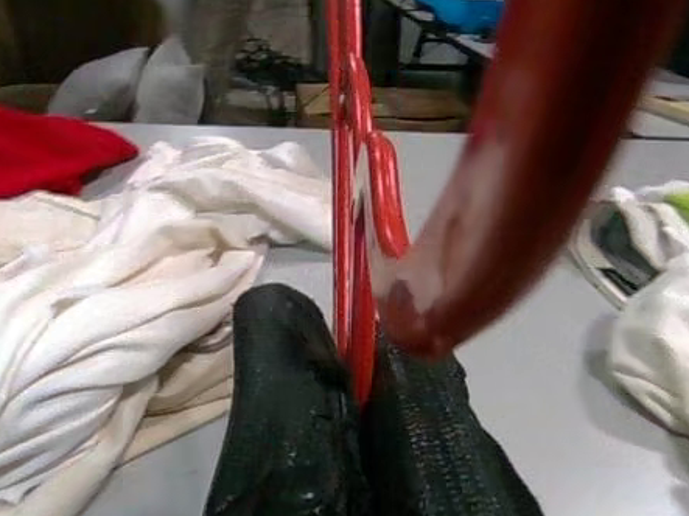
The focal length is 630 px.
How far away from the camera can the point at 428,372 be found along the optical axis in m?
0.072

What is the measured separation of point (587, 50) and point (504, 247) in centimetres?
1.8

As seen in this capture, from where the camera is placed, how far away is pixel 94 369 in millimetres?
227

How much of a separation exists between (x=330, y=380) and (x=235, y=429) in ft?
0.038

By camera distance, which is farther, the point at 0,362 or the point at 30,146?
the point at 30,146

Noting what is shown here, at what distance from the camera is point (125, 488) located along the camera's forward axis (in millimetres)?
259

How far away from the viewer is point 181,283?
29.7cm

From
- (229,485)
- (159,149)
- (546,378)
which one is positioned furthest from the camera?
(159,149)

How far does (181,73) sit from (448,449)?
1376 mm

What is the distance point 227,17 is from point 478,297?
138.7cm

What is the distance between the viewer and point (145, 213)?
1.276 ft

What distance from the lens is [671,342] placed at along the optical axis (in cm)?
33.5

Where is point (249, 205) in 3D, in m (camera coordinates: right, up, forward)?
(-0.068, 0.037, 0.451)

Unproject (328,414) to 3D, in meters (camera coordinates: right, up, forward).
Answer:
(-0.002, -0.016, 0.065)

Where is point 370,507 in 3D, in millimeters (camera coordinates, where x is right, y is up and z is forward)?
(3, -26, 65)

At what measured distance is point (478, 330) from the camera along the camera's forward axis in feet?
0.221

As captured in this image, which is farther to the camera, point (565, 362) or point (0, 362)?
point (565, 362)

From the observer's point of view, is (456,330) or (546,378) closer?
(456,330)

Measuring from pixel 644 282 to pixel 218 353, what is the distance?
1.021 feet

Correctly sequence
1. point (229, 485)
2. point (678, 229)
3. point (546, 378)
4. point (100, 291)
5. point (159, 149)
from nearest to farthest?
point (229, 485) < point (100, 291) < point (546, 378) < point (678, 229) < point (159, 149)

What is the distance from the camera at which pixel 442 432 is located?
6.5 cm

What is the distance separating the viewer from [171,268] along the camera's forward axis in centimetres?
33.4

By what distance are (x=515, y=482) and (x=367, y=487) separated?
0.015 metres
